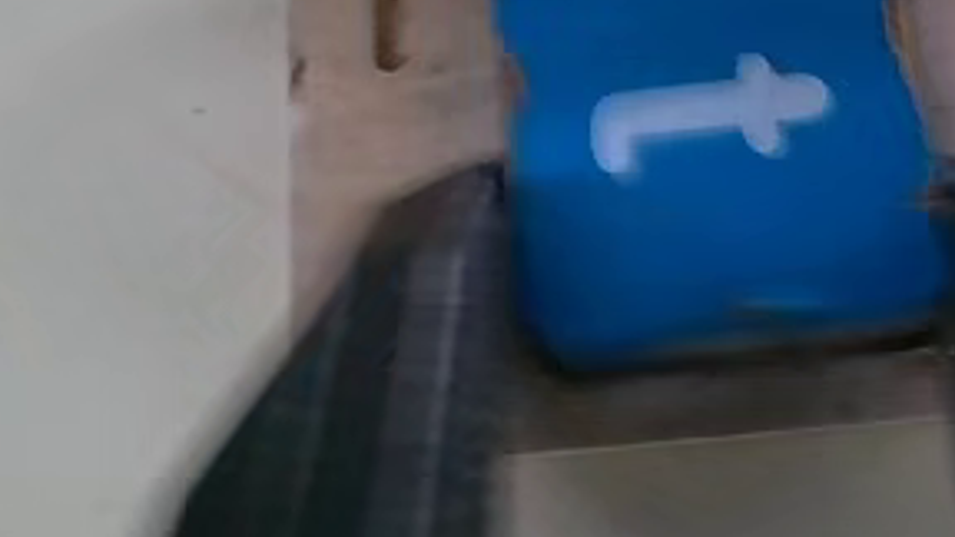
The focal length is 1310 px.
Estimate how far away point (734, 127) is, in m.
0.095
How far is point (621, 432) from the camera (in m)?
0.099
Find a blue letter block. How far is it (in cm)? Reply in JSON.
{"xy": [717, 157], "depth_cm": 9.4}
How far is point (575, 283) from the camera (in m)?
0.093
